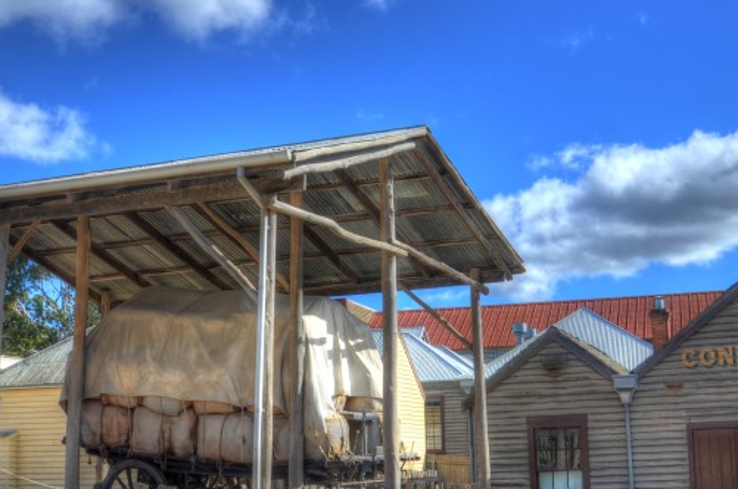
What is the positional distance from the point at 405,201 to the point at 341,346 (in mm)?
2618

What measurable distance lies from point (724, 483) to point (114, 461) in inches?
412

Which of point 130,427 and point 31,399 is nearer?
point 130,427

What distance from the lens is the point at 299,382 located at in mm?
14929

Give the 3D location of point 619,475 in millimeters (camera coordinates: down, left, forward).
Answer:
(4162, -4519, 20412)

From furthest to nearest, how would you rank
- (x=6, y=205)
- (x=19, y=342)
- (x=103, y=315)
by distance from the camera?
1. (x=19, y=342)
2. (x=103, y=315)
3. (x=6, y=205)

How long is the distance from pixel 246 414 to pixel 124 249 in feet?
14.4

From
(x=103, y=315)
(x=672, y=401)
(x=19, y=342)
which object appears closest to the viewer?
(x=103, y=315)

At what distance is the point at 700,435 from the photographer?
19.8 m

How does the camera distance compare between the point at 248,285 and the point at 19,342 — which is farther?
the point at 19,342

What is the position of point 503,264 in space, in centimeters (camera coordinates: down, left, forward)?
(34, -229, 1937)

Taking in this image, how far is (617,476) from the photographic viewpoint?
2043 cm

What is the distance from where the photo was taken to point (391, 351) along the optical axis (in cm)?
1467

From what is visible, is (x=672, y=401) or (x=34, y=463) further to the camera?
(x=34, y=463)

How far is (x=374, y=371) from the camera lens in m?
16.1

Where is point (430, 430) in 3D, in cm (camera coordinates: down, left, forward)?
(590, -197, 3603)

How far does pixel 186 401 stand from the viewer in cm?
1519

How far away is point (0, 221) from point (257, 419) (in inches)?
168

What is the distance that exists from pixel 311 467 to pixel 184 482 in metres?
1.77

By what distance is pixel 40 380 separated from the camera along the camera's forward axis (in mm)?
30621

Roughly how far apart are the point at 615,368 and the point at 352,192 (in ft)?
23.3

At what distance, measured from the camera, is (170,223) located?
55.8 feet

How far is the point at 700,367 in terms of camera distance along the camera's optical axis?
65.6 feet
